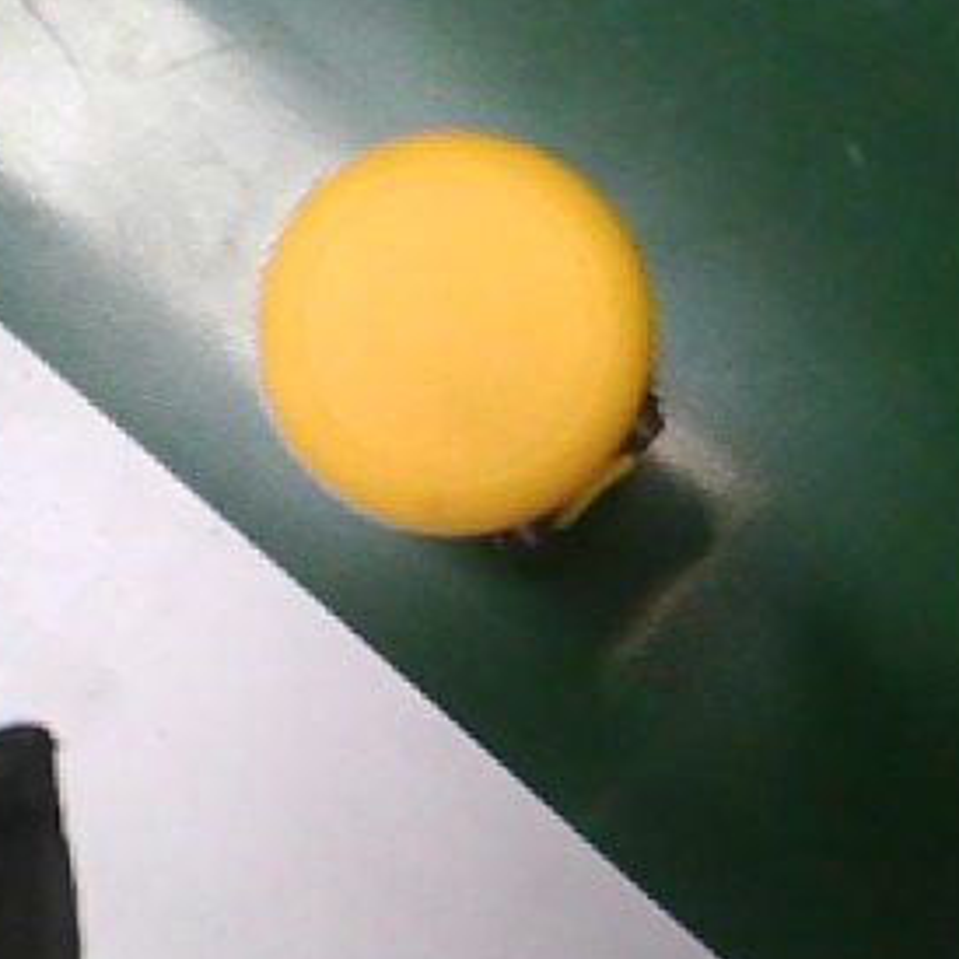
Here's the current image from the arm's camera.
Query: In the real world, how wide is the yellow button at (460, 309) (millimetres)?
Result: 29
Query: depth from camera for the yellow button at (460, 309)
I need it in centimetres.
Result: 12.4
